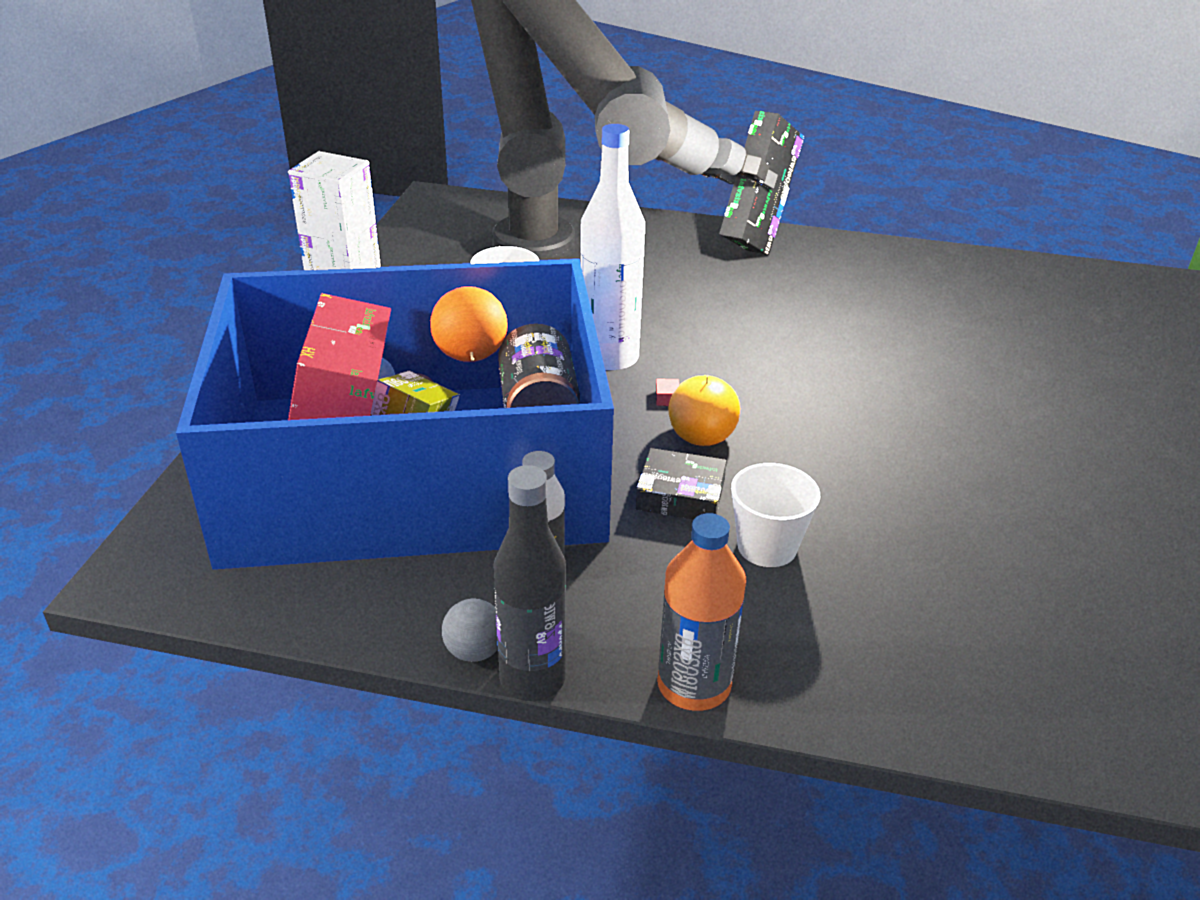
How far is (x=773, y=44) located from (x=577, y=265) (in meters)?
3.568

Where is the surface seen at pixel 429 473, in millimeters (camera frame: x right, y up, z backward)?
(-164, -23, -1065)

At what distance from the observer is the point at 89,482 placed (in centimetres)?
229.5

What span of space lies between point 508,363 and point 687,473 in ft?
0.739

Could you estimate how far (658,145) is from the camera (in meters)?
1.391

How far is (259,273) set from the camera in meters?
1.238

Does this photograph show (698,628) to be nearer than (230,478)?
Yes

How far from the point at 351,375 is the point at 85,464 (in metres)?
1.537

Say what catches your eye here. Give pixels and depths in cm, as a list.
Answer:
- bottle [614, 254]: 130.6 cm

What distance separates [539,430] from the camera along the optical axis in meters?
1.050

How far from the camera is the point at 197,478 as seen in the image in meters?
1.035

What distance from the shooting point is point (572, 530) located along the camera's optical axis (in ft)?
3.714

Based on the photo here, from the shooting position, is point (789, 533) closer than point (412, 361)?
Yes

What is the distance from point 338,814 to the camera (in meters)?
1.682

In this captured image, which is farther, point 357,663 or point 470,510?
point 470,510

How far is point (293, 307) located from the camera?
1.262 m

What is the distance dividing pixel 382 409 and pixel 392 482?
10.0 centimetres

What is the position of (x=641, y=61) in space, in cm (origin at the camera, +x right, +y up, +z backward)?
(16.7, 156.6, -446.1)
